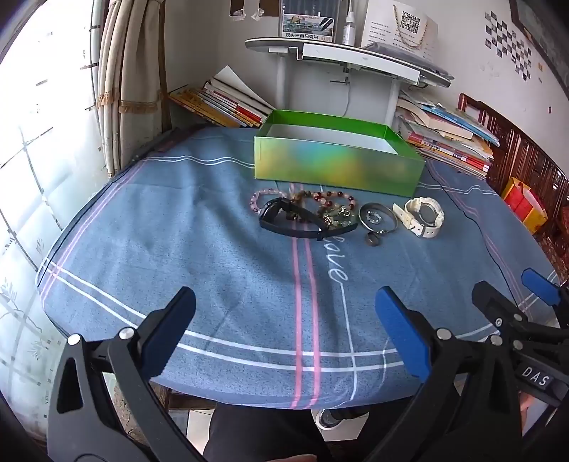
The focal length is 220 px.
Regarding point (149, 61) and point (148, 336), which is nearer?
point (148, 336)

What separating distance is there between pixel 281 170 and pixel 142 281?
0.820 ft

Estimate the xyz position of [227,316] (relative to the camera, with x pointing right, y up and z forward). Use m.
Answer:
(-0.049, -0.079, 0.173)

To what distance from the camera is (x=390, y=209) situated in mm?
307

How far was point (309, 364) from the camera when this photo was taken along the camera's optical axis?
14.6 centimetres

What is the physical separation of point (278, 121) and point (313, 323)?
435mm

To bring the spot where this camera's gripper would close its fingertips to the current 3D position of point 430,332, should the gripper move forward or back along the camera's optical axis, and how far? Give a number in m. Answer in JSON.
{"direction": "back", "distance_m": 0.065}

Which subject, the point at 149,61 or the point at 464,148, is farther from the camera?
the point at 464,148

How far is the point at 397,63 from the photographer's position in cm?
29.9

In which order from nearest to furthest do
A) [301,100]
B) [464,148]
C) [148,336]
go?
[148,336], [464,148], [301,100]

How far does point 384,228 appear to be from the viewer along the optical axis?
0.273 meters

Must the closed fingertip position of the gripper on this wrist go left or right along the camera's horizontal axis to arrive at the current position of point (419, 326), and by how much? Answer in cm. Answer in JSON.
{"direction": "right", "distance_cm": 5.6}

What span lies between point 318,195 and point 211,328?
0.215 metres

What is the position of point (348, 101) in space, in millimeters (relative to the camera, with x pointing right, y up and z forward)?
(211, 406, 611)

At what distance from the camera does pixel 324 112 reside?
0.646 meters

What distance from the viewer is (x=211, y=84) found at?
44.9 centimetres

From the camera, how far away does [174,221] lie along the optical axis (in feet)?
0.852

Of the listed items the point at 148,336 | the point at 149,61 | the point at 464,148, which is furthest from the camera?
the point at 464,148

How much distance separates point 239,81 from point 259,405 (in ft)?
1.921

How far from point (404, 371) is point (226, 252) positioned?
21.1cm

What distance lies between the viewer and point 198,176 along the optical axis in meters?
0.343

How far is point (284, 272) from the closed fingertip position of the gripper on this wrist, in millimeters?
84

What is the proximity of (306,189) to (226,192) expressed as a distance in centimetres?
12.0

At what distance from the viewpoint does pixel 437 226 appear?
25.8 cm

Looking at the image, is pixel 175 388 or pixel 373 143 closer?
pixel 175 388

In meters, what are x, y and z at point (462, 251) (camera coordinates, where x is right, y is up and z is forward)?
(0.265, -0.038, 0.244)

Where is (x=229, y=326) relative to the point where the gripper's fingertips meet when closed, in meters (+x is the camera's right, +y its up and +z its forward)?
(-0.046, -0.050, 0.036)
